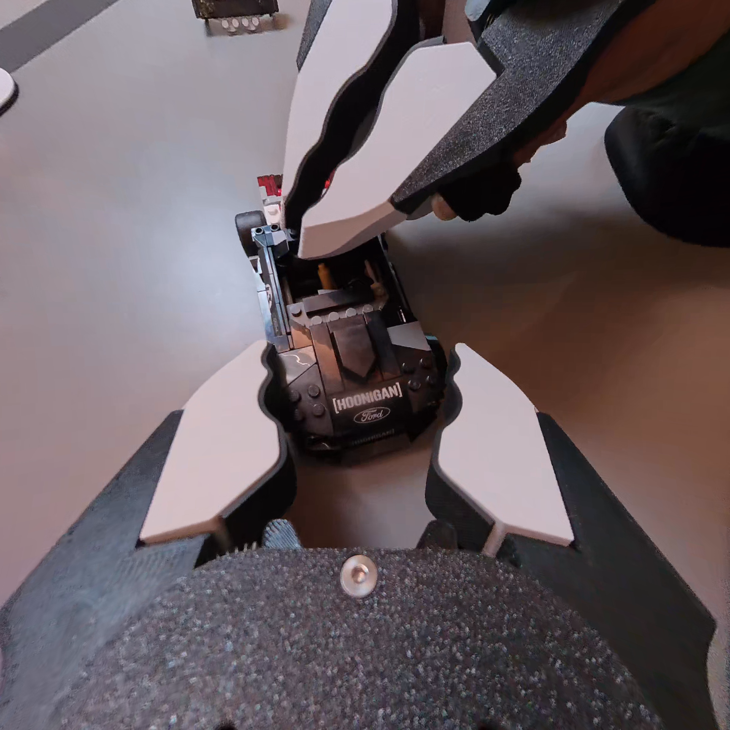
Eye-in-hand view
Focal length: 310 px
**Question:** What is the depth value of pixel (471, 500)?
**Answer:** Looking through the camera, pixel (471, 500) is about 6 centimetres away.

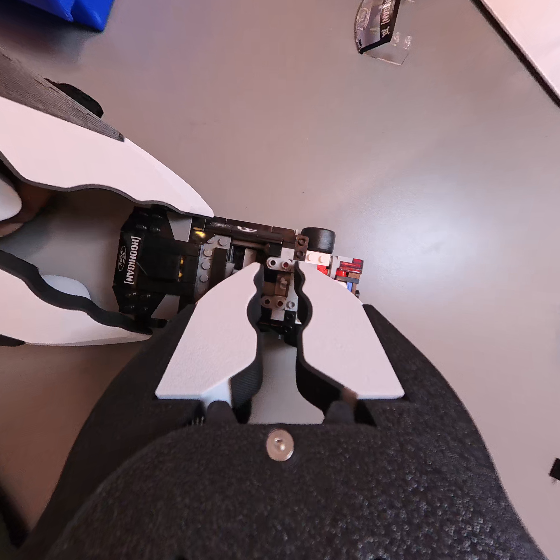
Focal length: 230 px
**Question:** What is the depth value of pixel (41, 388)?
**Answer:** Looking through the camera, pixel (41, 388) is about 17 centimetres away.

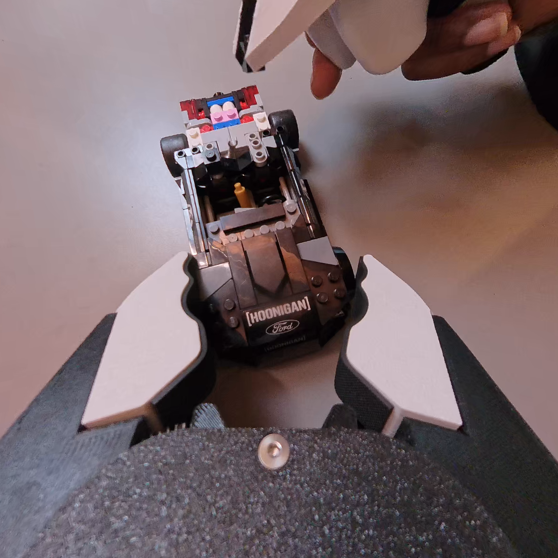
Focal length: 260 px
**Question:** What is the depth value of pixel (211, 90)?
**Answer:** Looking through the camera, pixel (211, 90) is about 19 centimetres away.

